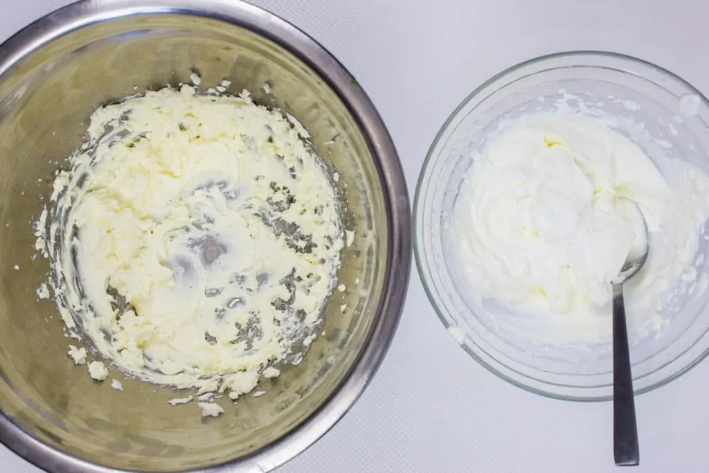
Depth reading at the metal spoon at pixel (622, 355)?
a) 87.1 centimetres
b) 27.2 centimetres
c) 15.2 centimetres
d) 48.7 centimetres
d)
